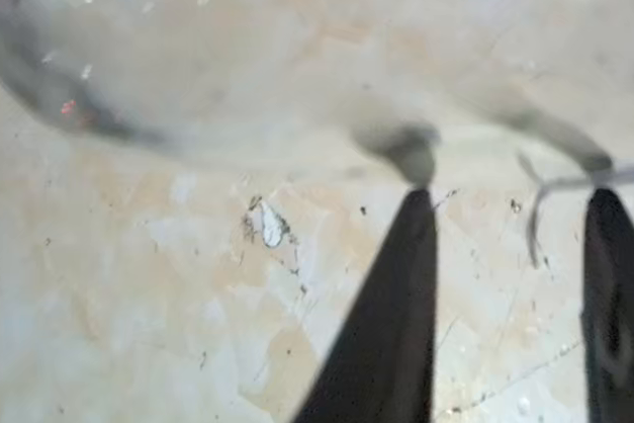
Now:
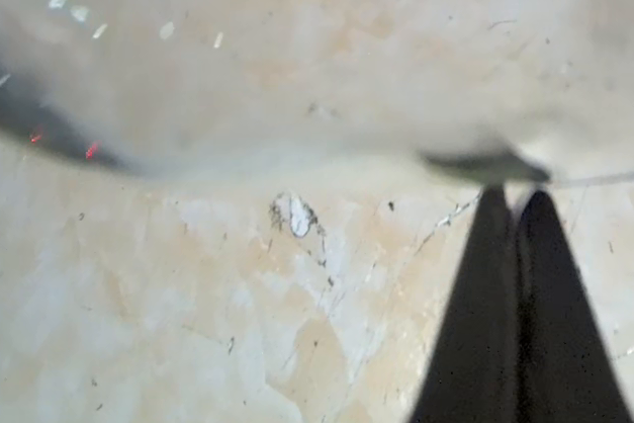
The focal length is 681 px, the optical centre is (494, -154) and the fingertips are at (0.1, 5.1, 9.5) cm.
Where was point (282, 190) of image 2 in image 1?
[256, 200]
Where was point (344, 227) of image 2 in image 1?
[317, 234]
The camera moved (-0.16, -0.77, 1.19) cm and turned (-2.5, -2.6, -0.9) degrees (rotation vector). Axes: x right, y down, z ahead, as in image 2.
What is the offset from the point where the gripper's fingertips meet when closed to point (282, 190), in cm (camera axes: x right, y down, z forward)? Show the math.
Match in image 1: (256, 200)
Lens distortion: small
Corrected for the turn = (256, 200) rotated by (2.5, 2.6, 0.9) degrees = (290, 155)
Shift in y = 155 − 190 = -35 px
Pixels from centre = 155 − (-154) = 309 px
Depth = (focal length × move down − pixels from centre × move ahead) ÷ shift = (681 × (-0.77) − 309 × 1.19) ÷ (-35) = (-524.37 − 367.71) ÷ (-35) = -892.08 ÷ (-35) = 25.5 cm
Right of the camera ≈ -8.0 cm
Down from the camera ≈ 12.0 cm
From the fingertips = (right, down, depth) − fingertips = (-8.0, 12.0, 25.5) − (0.1, 5.1, 9.5) = (-8.1, 6.9, 16.0) cm
Between the fingers? no
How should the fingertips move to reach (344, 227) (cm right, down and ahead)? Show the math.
Match in image 1: (317, 234)
Lens distortion: small
Corrected for the turn = (317, 234) rotated by (2.5, 2.6, 0.9) degrees = (348, 189)
Shift in y = 189 − 227 = -38 px
Pixels from centre = 189 − (-154) = 343 px
Depth = (focal length × move down − pixels from centre × move ahead) ÷ shift = (681 × (-0.77) − 343 × 1.19) ÷ (-38) = (-524.37 − 408.17) ÷ (-38) = -932.54 ÷ (-38) = 24.5 cm
Right of the camera ≈ -5.4 cm
Down from the camera ≈ 12.8 cm
From the fingertips = (right, down, depth) − fingertips = (-5.4, 12.8, 24.5) − (0.1, 5.1, 9.5) = (-5.5, 7.7, 15.0) cm
Between the fingers? no
